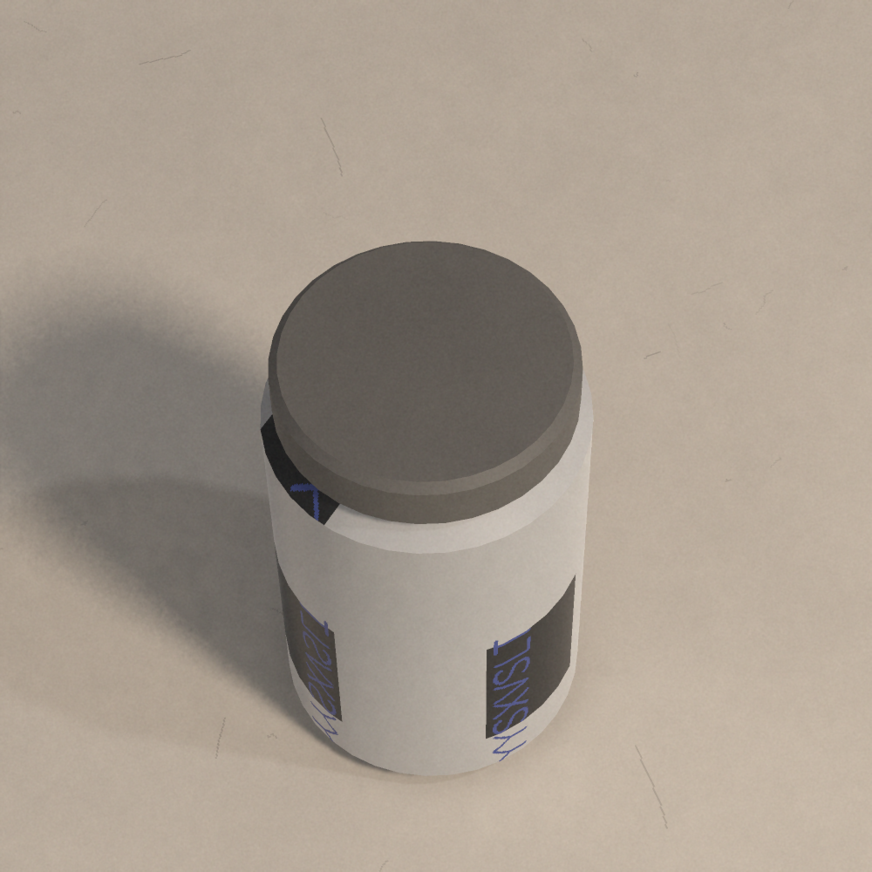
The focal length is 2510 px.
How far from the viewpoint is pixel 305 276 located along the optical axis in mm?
713

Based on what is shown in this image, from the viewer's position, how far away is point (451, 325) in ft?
1.775

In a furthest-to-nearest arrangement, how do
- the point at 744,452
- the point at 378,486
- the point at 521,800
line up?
the point at 744,452, the point at 521,800, the point at 378,486

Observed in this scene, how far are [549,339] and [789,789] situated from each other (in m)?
0.149

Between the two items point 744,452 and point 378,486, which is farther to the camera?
point 744,452

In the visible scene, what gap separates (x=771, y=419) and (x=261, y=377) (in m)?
0.140

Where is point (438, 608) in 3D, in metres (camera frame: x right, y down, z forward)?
(0.000, 0.038, 0.551)

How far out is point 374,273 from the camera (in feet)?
1.803

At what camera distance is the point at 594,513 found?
0.667m

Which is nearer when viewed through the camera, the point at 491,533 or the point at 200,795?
the point at 491,533

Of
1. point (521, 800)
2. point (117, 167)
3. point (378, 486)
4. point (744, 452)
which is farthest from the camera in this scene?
point (117, 167)

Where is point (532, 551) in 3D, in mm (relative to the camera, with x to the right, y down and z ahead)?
(21, 25, 547)

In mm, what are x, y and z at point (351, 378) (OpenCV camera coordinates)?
(-18, -12, 534)

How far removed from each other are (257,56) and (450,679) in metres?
0.258

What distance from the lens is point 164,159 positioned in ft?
2.425

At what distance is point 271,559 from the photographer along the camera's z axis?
66.0cm

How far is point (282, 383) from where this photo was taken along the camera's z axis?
1.749ft

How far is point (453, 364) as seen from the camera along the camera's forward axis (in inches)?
21.07

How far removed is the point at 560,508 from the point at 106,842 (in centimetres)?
15.3

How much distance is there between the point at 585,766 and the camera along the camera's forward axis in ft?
2.049

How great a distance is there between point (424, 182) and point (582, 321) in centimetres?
6.8

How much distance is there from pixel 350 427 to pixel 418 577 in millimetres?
38
